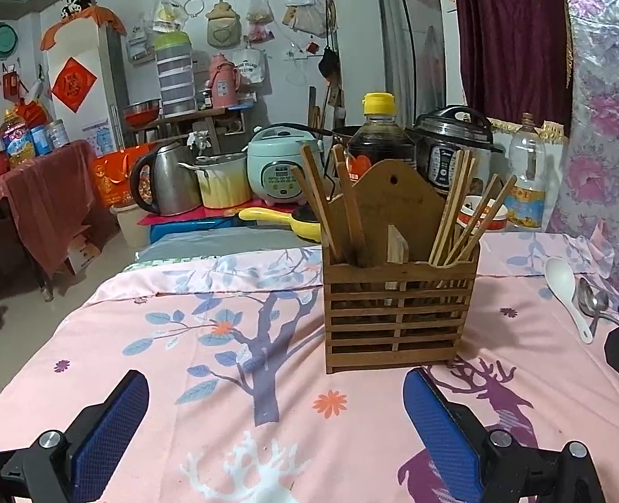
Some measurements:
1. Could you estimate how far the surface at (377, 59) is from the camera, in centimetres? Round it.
~188 centimetres
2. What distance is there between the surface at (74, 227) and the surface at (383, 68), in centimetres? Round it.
~224 centimetres
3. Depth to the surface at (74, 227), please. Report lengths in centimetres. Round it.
~148 centimetres
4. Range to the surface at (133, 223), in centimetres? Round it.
~172 centimetres
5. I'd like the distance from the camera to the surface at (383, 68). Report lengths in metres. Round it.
~1.92 metres
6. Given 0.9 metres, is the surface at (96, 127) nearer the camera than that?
No
